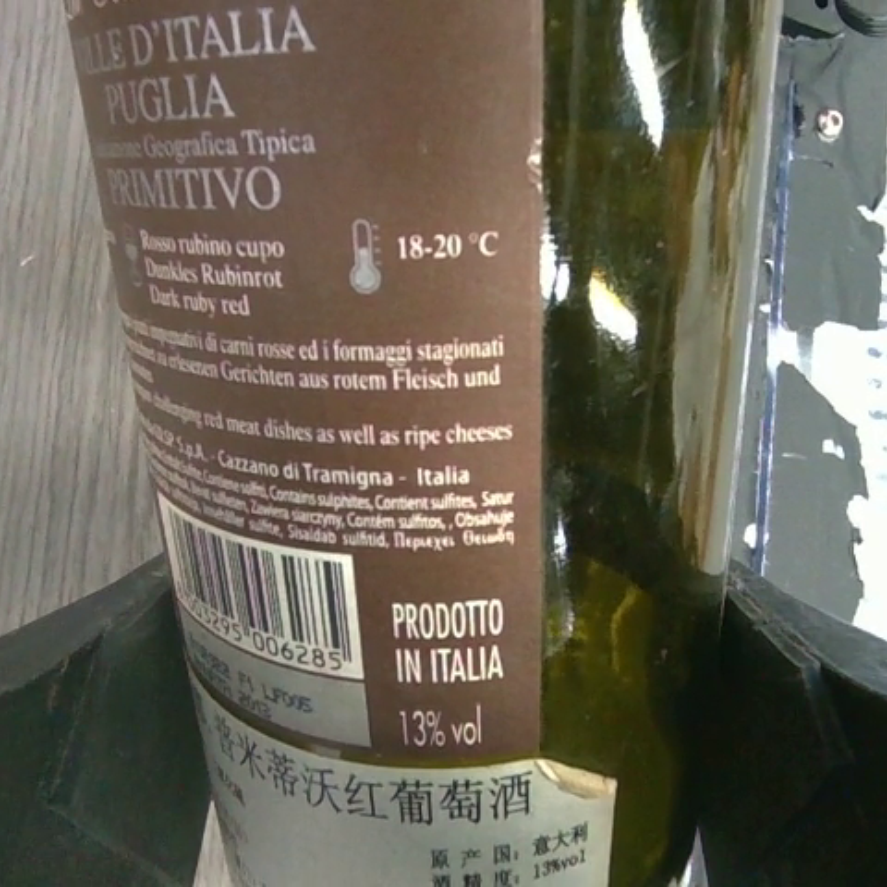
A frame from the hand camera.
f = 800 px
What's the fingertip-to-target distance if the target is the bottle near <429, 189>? roughly 9.4 cm
